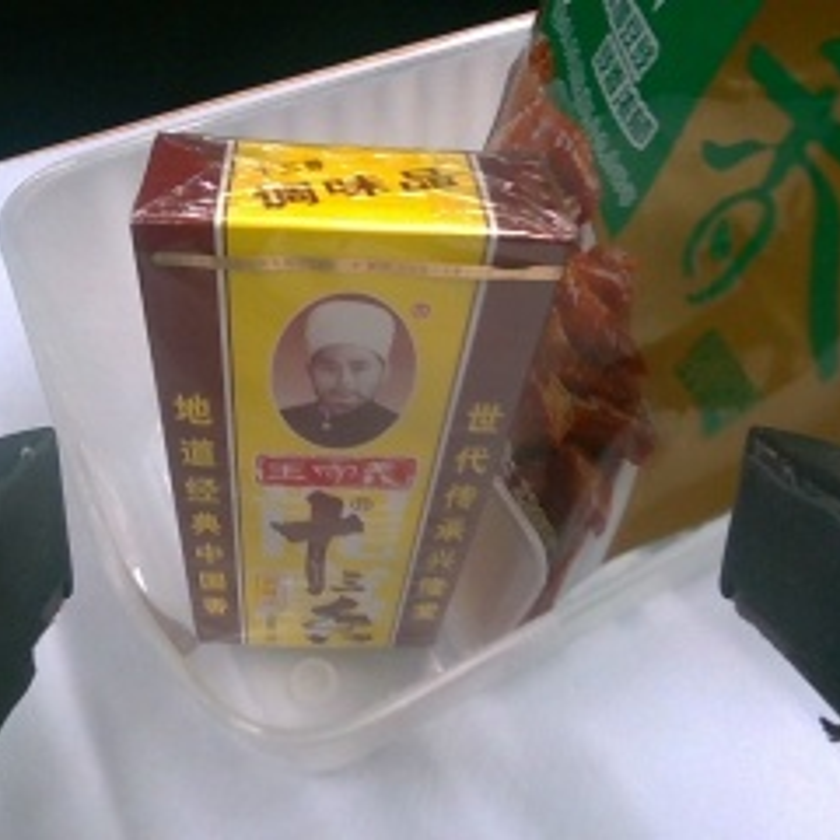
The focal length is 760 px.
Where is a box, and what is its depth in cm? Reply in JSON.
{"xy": [351, 267], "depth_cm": 10.4}
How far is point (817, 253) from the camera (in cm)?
10.7
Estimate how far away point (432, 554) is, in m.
0.16
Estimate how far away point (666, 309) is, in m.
0.13
